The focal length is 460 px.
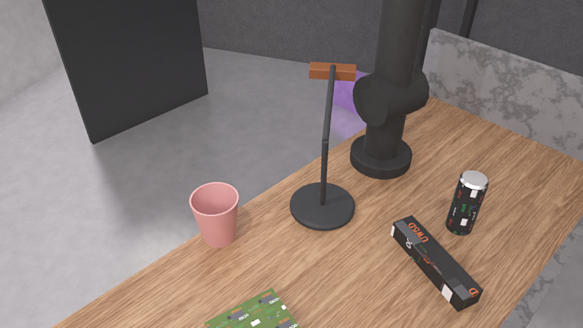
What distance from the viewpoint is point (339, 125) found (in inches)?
106.19

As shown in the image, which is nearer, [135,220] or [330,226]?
[330,226]

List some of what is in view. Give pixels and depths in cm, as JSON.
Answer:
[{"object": "can", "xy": [466, 202], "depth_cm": 85.8}, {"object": "cup", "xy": [214, 204], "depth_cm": 91.0}, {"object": "box", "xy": [436, 263], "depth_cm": 81.8}]

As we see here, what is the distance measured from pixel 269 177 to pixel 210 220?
150.8cm

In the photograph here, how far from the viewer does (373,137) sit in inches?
40.24

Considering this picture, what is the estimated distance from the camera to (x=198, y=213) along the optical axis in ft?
2.70

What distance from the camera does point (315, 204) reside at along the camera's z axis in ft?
3.15

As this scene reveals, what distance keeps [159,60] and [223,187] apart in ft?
6.28

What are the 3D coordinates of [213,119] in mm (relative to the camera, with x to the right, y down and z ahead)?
(-469, -266, 2740)

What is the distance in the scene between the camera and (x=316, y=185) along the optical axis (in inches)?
39.60

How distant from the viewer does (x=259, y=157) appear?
246.3 cm

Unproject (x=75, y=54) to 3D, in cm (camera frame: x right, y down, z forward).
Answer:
(-105.6, -53.2, 223.7)

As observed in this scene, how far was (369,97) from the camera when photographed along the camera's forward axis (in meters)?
0.95

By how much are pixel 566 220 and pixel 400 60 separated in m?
0.48

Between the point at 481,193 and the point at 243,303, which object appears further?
the point at 481,193

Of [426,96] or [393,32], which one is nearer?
[393,32]

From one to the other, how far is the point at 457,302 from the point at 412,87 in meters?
0.43

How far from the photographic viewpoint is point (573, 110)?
106.6 cm
